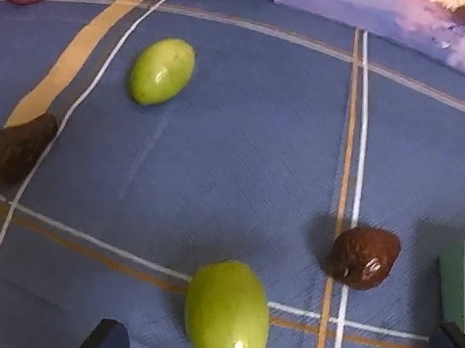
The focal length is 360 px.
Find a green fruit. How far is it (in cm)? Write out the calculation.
Location: (225, 302)
Edge pixels: (185, 317), (269, 317)
Size in pixels = 269 − 185 = 84 px
Real size ≈ 3.6 cm
Depth = focal length × real size / size in pixels = 360 × 3.6 / 84 = 15.4 cm
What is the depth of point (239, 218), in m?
0.199
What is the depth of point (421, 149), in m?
0.255
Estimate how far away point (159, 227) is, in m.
0.186
